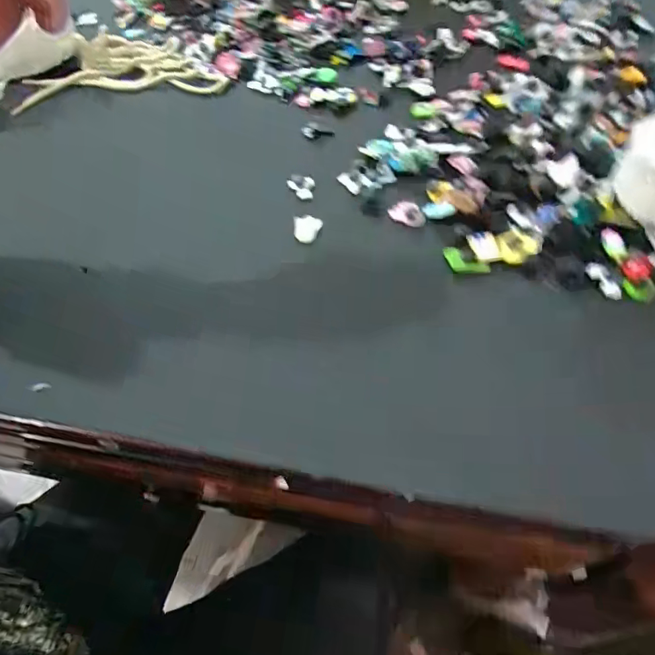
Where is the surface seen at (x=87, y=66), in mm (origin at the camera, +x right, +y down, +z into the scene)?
(-302, -329, 605)

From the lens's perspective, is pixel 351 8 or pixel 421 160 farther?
pixel 351 8

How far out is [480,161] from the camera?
44.6cm

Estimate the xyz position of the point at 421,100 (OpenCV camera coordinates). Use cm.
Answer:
(10.1, -24.2, 51.2)

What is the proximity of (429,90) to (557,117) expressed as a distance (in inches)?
5.78

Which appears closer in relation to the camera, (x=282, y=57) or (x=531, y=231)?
(x=531, y=231)

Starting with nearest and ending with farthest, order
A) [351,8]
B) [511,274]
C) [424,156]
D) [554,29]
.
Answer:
[511,274] < [424,156] < [554,29] < [351,8]

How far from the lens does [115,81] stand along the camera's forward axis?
23.49 inches

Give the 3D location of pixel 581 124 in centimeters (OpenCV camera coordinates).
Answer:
(23.3, -18.6, 44.0)

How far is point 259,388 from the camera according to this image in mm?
506

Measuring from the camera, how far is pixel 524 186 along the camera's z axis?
416 mm

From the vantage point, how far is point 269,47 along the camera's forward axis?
1.962 feet

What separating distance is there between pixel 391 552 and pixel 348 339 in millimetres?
256

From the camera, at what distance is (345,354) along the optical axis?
1.491 ft

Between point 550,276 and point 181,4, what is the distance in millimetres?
670

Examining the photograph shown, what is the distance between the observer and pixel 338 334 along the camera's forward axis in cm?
44.8

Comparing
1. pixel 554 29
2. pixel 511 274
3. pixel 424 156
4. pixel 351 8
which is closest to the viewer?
pixel 511 274

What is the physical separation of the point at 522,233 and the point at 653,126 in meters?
0.106

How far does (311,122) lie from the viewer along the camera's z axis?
0.504m

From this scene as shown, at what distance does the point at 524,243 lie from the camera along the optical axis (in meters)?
0.367

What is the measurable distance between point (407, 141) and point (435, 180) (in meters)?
0.082

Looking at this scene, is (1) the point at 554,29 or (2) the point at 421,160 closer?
(2) the point at 421,160

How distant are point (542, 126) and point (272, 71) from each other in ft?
1.092
